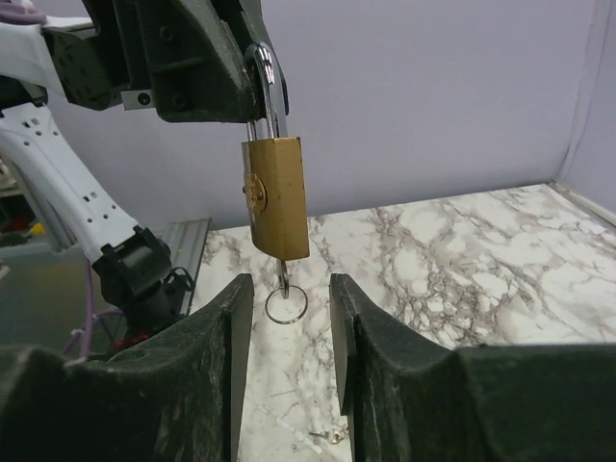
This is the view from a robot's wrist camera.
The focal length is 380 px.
larger camera distance pixel (x=44, y=78) or pixel (x=183, y=334): pixel (x=44, y=78)
larger camera distance pixel (x=77, y=200) or pixel (x=397, y=441): pixel (x=77, y=200)
larger camera distance pixel (x=272, y=429) or pixel (x=457, y=120): pixel (x=457, y=120)
Euclidean distance pixel (x=183, y=334) to pixel (x=272, y=429): 37.2 centimetres
straight-line distance pixel (x=397, y=441) to pixel (x=44, y=78): 39.3 centimetres
distance between pixel (x=77, y=200) and pixel (x=457, y=120): 65.3 centimetres
pixel (x=275, y=307) depth from viewpoint: 56.5 centimetres
